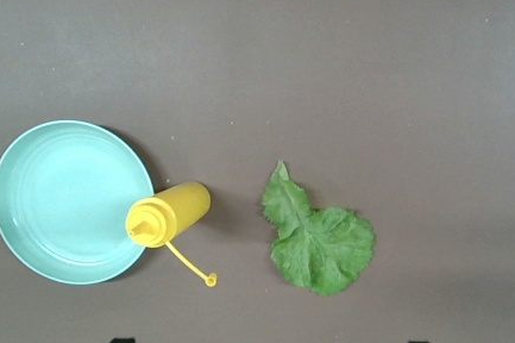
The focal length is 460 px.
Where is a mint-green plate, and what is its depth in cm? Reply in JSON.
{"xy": [69, 179], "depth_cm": 56.0}
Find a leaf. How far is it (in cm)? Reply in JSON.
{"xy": [322, 248], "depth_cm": 55.8}
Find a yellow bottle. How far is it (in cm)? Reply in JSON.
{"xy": [158, 217], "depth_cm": 41.4}
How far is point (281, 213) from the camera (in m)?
0.55
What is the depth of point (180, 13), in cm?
53.3
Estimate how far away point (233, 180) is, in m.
0.56
